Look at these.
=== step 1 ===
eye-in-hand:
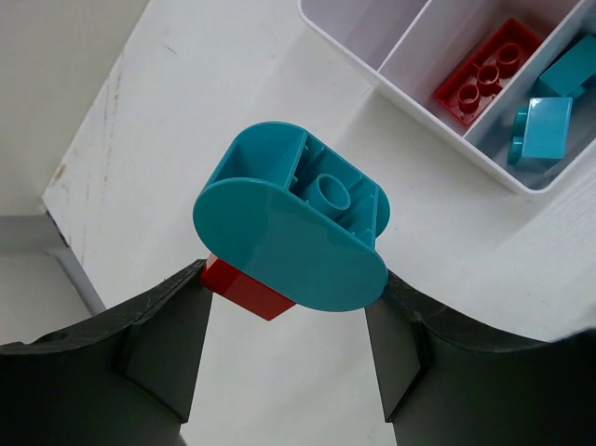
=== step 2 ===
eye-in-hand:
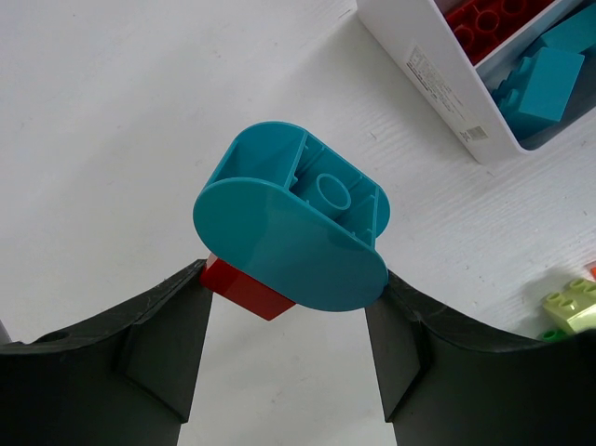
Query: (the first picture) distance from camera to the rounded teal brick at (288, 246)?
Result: ~105mm.
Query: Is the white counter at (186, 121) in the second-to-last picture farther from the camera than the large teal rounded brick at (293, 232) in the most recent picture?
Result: Yes.
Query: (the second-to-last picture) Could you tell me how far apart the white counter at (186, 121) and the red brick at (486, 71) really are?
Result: ~284mm.
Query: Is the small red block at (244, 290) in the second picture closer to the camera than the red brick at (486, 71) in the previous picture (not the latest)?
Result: Yes.
